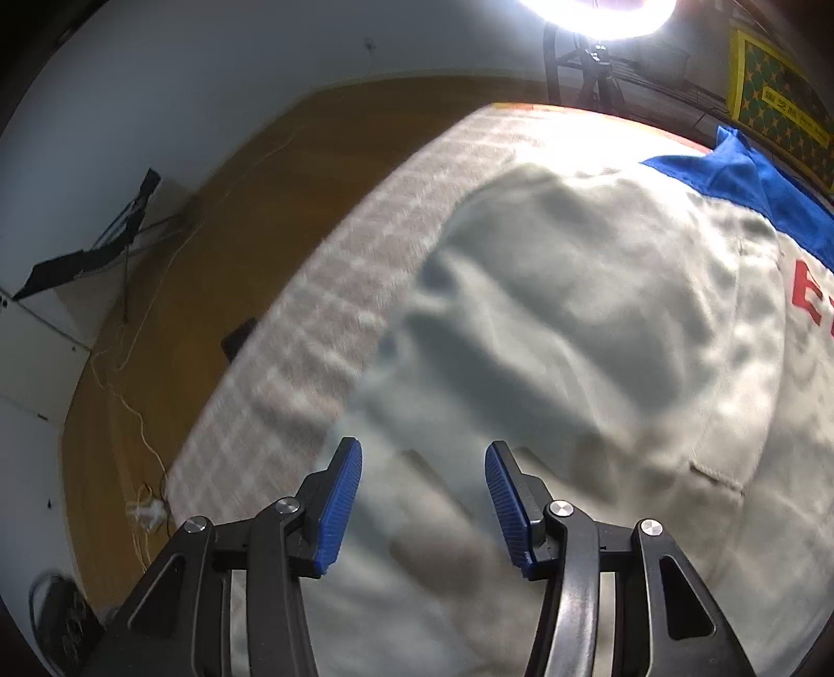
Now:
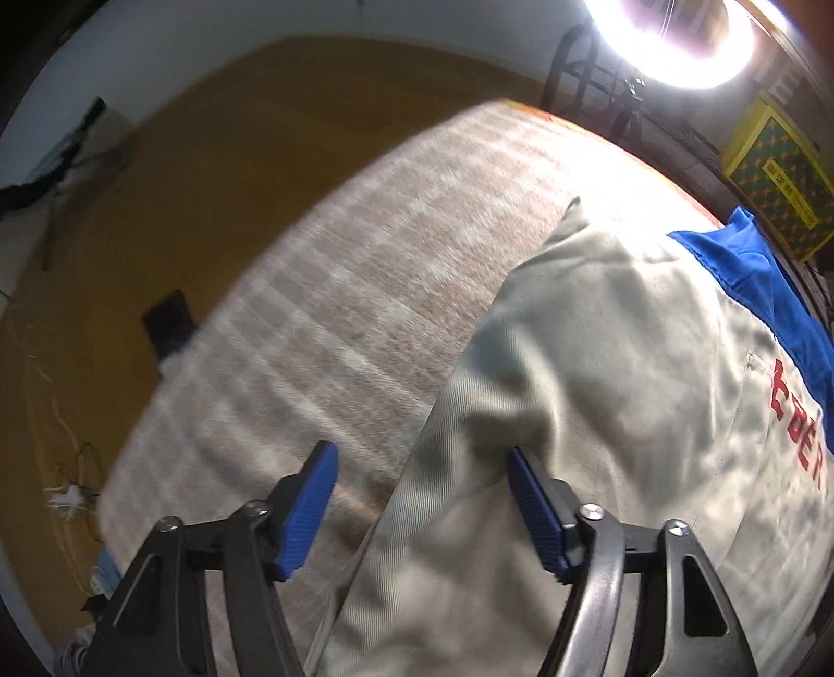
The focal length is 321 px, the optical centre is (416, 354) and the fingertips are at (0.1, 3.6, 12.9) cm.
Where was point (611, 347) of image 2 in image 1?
[546, 246]
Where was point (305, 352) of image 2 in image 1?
[332, 319]
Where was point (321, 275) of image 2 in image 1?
[344, 266]
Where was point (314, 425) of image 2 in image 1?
[334, 366]
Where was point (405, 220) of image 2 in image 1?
[405, 214]
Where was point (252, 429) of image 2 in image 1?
[289, 380]
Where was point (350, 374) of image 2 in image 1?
[362, 327]
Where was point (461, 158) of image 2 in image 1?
[450, 158]
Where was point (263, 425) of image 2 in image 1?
[298, 375]
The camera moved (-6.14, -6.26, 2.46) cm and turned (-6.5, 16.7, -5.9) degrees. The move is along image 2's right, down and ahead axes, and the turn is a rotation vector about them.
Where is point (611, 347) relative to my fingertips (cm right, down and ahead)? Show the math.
Match in image 1: (546, 246)
Lens distortion: too large to triangulate
Depth by eye ≈ 13.5 cm
Right of the camera ≈ 9.4 cm
Down from the camera ≈ -0.3 cm
Offset = (right, down, depth) - fingertips = (9.4, -0.3, 13.5) - (0.1, 3.6, 12.9) = (9.3, -3.9, 0.6) cm
Between the fingers? no
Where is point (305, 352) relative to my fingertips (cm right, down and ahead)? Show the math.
Match in image 1: (332, 319)
Lens distortion: small
Corrected for the turn = (332, 319) rotated by (6.5, -16.7, 5.9) degrees = (224, 259)
Disparity in y = 259 - 352 = -93 px
Pixels from centre = 259 - 354 = -95 px
Depth = (focal length * move down - pixels from centre * move ahead) / disparity = (321 * (-6.26) - (-95) * 2.46) / (-93) = (-2009.46 - (-233.7)) / (-93) = -1775.76 / (-93) = 19.1 cm
Right of the camera ≈ -6.9 cm
Down from the camera ≈ -0.1 cm
Offset = (right, down, depth) - fingertips = (-6.9, -0.1, 19.1) - (0.1, 3.6, 12.9) = (-7.0, -3.7, 6.2) cm
Between the fingers? no
